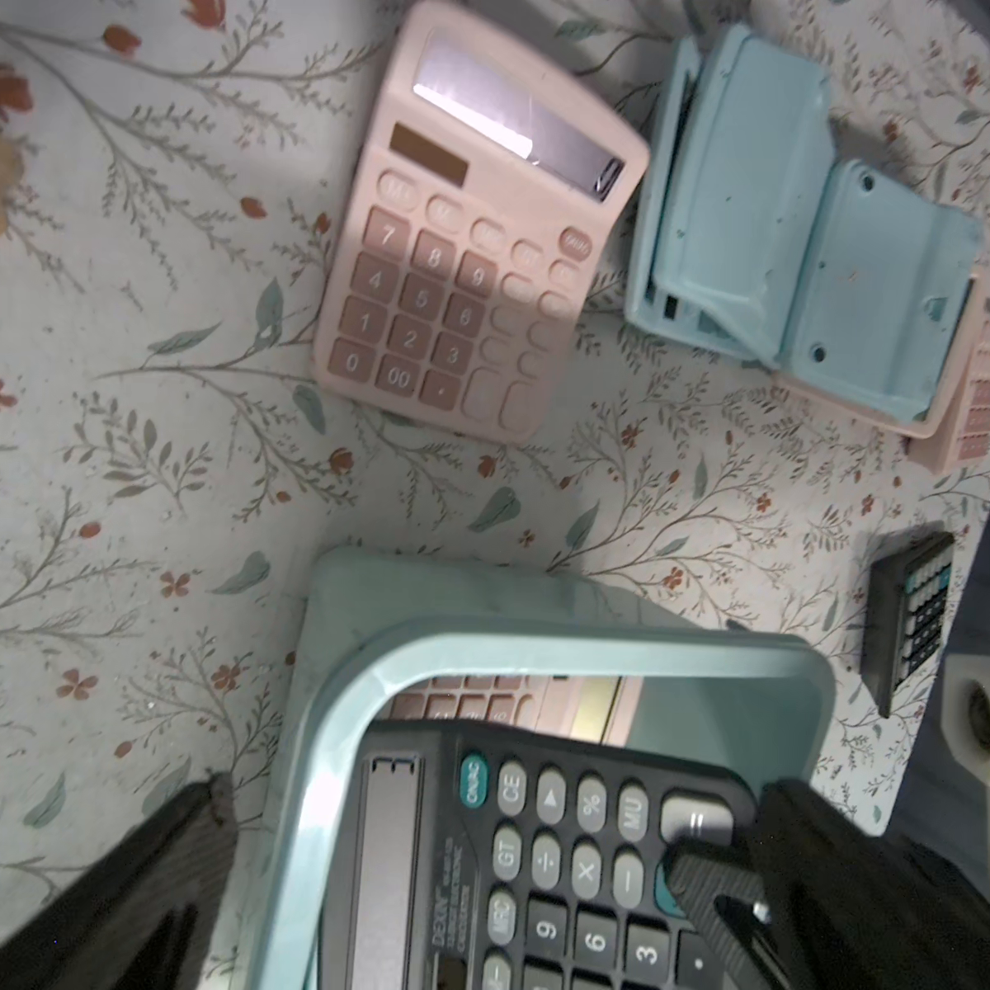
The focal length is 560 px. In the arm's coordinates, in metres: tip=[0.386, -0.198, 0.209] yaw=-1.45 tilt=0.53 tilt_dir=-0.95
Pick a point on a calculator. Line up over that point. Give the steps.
Calculator: pixel (501, 167)
Where the gripper would land: (398, 674)
Error right in the image ≈ 0.089 m
Error up in the image ≈ 0.145 m
Image right, in the arm's axes = (cos(yaw), sin(yaw)) = (cos(-1.45), sin(-1.45)) = (0.121, -0.993)
Image up, in the arm's axes = (-sin(yaw), cos(yaw)) = (0.993, 0.121)
Move = error right · image right + error up · image up = 0.089 · (0.121, -0.993) + 0.145 · (0.993, 0.121) = (0.155, -0.071) m
Goal = tip + move = (0.386, -0.198) + (0.155, -0.071) = (0.541, -0.269) m
Length of the move = √(0.155² + (-0.071)²) = 0.170 m
Lined up already (within 0.02 m)? 0.170 ≥ 0.02, so no
